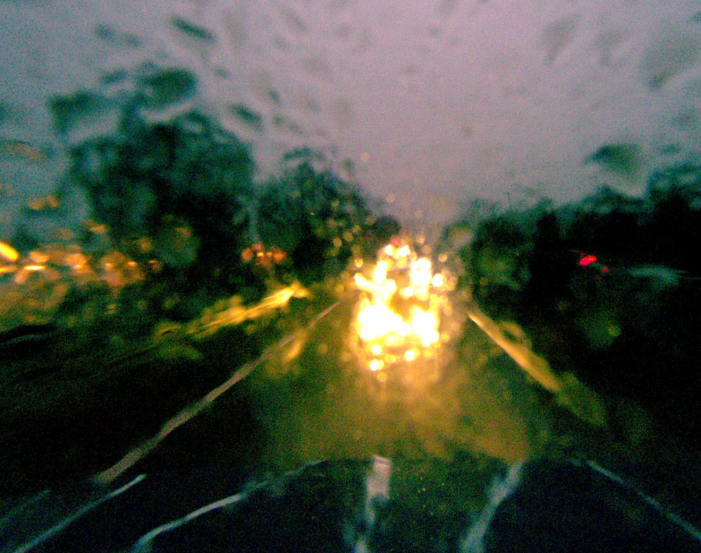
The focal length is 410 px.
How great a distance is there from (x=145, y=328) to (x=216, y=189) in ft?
35.9

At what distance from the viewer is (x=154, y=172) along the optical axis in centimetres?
1095

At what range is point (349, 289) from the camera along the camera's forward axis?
724 inches

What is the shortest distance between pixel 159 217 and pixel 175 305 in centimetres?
339

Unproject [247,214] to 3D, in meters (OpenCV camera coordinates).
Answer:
(-2.77, -1.69, 11.31)

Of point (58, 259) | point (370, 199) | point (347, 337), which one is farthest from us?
point (58, 259)

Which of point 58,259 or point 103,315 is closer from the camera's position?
point 103,315

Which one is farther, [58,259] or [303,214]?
[58,259]

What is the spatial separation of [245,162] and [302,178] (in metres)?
13.8

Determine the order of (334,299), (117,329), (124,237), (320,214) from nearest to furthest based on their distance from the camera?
(124,237) → (334,299) → (117,329) → (320,214)

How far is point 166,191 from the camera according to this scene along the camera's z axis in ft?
33.3

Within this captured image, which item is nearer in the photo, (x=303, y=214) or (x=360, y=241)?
(x=303, y=214)

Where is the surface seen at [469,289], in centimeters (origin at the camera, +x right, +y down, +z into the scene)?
(469, 49, 1556)

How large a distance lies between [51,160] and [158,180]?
7.80 feet

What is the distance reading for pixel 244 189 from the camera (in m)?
11.1

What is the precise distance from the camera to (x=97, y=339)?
62.3ft

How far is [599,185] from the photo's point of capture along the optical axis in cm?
6289

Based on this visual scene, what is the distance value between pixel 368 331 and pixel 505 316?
3.12 m

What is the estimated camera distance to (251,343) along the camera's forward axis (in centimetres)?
832

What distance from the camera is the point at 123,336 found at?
1941 cm

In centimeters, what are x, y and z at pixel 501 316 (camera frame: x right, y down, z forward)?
(348, 92, 914)

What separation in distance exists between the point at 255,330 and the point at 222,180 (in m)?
4.19

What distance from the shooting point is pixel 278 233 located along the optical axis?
2252 centimetres
